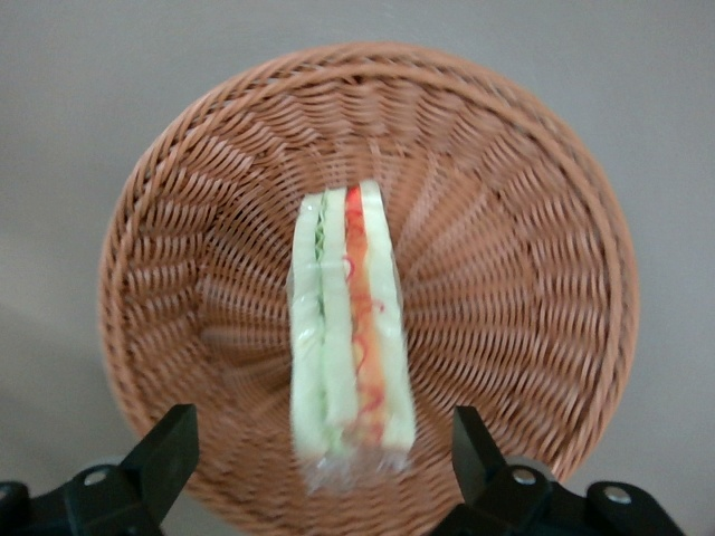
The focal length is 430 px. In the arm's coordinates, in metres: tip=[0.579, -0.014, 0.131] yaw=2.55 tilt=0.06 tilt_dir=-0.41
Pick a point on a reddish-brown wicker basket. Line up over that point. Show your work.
Reddish-brown wicker basket: pixel (512, 240)
Spot straight below the gripper: (331, 401)
Gap right in the image ≈ 0.099 m
Gap up in the image ≈ 0.052 m
Image right, in the arm's axes = (cos(yaw), sin(yaw)) = (cos(2.55), sin(2.55)) = (-0.830, 0.558)
Image up, in the arm's axes = (-sin(yaw), cos(yaw)) = (-0.558, -0.830)
Move = gap right × image right + gap up × image up = 0.099 × (-0.830, 0.558) + 0.052 × (-0.558, -0.830) = (-0.111, 0.012) m
Goal = tip + move = (0.579, -0.014) + (-0.111, 0.012) = (0.468, -0.002) m
Distance to move = √((-0.111)² + 0.012²) = 0.112 m
Lined up already (within 0.02 m)? 0.112 ≥ 0.02, so no
